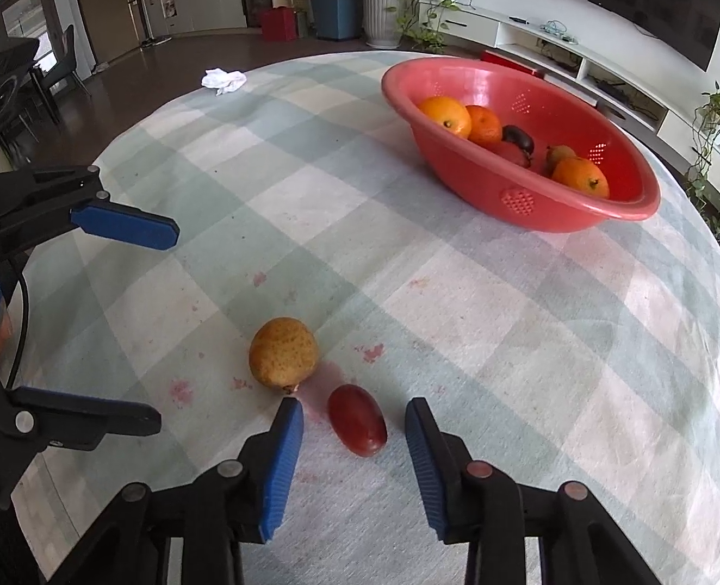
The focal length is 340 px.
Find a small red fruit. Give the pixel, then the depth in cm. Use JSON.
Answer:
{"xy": [357, 418], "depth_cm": 11.1}

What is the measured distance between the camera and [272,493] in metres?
0.069

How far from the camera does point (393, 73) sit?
186 millimetres

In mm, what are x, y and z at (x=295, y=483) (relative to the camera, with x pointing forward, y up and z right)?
(110, -72, -24)

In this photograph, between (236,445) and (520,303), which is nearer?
(236,445)

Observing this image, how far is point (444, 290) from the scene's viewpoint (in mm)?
160

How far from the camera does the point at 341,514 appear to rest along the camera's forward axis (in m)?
0.103

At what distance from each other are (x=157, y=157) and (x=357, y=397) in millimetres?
261

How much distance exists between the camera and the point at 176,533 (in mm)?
55

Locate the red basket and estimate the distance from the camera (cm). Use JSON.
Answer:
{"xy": [558, 212], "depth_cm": 14.7}

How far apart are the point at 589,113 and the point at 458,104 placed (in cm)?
13.1

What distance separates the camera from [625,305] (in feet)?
0.517

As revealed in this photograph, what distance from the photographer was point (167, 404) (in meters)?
0.124

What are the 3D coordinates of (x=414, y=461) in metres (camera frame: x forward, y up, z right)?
(0.100, -0.056, 0.019)

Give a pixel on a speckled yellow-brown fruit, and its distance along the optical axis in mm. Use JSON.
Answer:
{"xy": [284, 352], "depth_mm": 117}

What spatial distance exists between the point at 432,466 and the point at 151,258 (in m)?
0.182

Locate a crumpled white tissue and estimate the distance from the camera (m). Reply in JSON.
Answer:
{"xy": [224, 79], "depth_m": 0.287}

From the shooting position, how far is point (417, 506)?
0.105m

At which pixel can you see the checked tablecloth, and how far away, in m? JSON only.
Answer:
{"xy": [488, 326], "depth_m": 0.148}

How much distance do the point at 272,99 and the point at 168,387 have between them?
0.272m

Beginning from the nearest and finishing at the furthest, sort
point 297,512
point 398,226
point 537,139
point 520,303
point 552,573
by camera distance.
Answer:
point 552,573 → point 297,512 → point 520,303 → point 398,226 → point 537,139

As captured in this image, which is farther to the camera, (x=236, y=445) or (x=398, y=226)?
(x=398, y=226)

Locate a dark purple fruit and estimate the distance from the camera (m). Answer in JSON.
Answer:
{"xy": [519, 136], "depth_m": 0.213}
